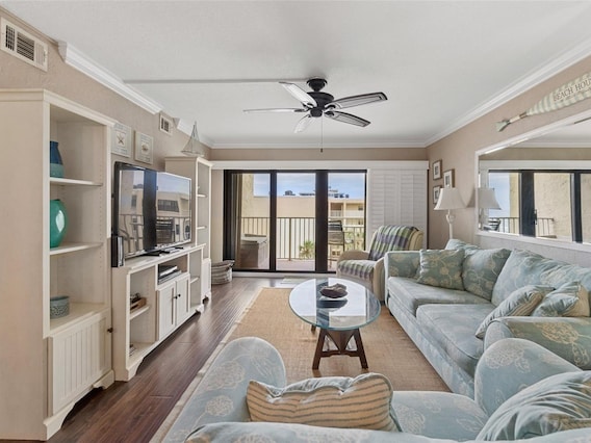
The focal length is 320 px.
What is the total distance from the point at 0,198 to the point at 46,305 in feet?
2.05

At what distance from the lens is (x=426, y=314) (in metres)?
2.39

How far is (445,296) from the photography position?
8.79 ft

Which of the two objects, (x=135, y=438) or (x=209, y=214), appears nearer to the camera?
(x=135, y=438)

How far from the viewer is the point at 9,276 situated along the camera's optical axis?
1.78 meters

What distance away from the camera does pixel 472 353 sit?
5.76ft

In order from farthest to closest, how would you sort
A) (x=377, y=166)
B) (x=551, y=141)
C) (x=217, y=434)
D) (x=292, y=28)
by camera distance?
(x=377, y=166), (x=551, y=141), (x=292, y=28), (x=217, y=434)

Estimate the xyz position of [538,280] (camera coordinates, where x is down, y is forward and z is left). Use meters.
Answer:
(0.40, 2.13, -1.67)

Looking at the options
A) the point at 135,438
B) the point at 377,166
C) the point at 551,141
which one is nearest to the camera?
the point at 135,438

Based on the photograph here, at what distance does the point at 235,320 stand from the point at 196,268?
2.82ft

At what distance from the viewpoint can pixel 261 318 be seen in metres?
3.55

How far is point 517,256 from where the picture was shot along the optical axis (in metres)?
2.49

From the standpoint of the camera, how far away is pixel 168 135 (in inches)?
161

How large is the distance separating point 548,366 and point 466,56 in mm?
2272

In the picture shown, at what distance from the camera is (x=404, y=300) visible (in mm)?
2907

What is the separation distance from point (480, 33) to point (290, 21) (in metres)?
1.26

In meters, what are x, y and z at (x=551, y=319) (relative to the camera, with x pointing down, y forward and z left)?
(0.49, 1.53, -1.27)

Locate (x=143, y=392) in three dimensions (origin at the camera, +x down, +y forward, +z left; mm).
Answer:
(1153, 2191, 1024)

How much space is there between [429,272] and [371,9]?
7.59 ft

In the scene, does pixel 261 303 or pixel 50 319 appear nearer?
pixel 50 319

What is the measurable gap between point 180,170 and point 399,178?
3492mm

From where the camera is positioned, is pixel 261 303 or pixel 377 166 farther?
pixel 377 166

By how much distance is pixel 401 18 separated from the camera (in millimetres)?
1933
